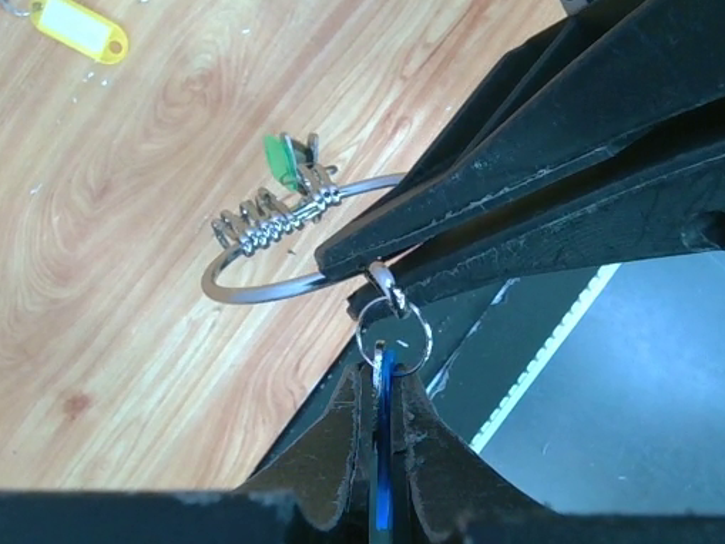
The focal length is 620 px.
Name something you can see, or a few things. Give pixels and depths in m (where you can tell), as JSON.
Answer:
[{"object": "green plastic tag", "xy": [278, 158]}, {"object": "thin silver wire keyring", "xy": [252, 295]}, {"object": "yellow rectangular tag", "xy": [76, 23], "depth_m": 0.326}, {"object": "flat blue plastic tag", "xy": [382, 440], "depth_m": 0.096}]

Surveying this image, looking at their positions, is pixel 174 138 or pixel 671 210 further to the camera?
pixel 174 138

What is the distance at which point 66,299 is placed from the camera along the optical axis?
0.355 metres

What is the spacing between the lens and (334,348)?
40.1 centimetres

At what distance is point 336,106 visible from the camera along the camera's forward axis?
0.373 m

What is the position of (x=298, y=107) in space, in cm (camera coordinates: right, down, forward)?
(-3.7, -9.6, 36.8)

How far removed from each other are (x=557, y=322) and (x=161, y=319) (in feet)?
0.878

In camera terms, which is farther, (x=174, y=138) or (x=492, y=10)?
(x=492, y=10)

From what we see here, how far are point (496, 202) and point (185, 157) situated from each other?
274mm

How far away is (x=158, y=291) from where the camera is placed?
0.367m

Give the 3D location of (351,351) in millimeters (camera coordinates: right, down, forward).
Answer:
(-7, 52, 405)

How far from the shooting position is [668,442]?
486mm

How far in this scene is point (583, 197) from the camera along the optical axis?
112 millimetres

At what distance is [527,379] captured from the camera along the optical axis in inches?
17.29

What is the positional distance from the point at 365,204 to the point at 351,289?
0.180ft

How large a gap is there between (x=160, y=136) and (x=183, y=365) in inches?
5.34

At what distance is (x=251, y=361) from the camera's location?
38.8cm

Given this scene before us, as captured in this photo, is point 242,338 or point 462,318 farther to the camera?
point 462,318
